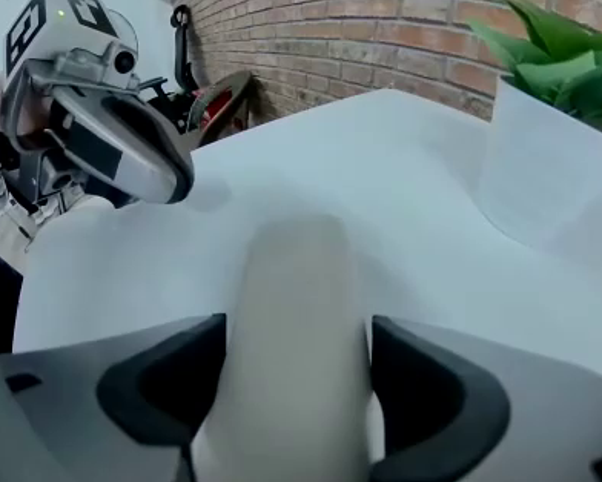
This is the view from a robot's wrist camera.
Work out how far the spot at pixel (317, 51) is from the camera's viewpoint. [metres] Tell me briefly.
Approximately 0.601 metres.

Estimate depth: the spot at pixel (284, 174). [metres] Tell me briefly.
About 0.215 metres.

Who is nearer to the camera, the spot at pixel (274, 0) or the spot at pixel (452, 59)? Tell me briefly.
The spot at pixel (452, 59), it seems.

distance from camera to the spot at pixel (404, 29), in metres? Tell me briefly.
The depth is 0.368 metres.

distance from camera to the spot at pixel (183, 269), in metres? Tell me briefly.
About 0.152 metres from the camera.

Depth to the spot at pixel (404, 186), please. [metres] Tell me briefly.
It's roughly 0.193 metres from the lens.

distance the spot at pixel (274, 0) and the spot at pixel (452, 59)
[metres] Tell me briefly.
~0.707 metres

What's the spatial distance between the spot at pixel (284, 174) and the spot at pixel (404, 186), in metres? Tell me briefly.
I'd say 0.112 metres.

